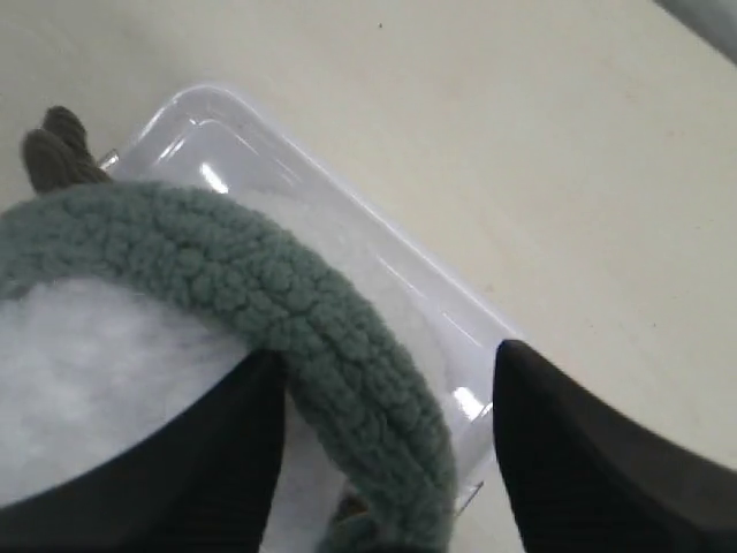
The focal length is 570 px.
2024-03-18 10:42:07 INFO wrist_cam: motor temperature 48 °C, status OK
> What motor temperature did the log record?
The log recorded a motor temperature of 48 °C.
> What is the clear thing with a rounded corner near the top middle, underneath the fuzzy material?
A clear plastic tray or container
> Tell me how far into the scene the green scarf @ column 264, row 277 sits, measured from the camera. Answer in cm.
The camera is 11.5 cm from the green scarf @ column 264, row 277.
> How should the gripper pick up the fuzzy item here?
Pinch the soft fabric gently
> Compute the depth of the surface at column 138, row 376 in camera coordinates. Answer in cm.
I'd estimate 12.5 cm.
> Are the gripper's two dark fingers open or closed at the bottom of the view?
Open
